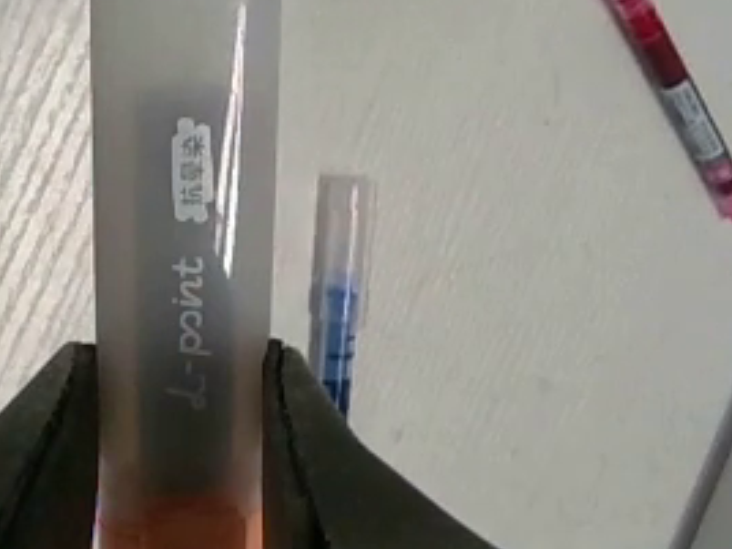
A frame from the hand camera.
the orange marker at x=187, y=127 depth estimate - 5.0 in
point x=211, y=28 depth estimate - 4.9 in
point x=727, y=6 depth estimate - 14.0 in
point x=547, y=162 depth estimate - 13.1 in
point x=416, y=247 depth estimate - 12.4 in
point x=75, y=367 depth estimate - 5.1 in
